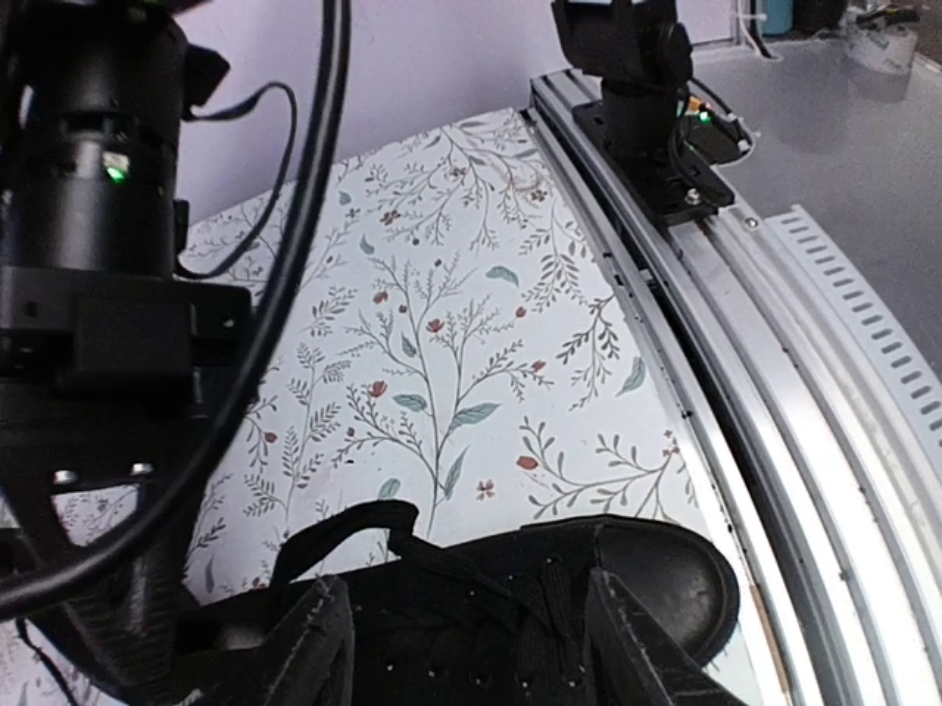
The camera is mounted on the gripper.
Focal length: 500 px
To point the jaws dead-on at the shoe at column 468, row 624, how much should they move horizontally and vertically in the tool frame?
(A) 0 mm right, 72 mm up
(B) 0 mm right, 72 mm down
(B) 0 mm right, 72 mm down
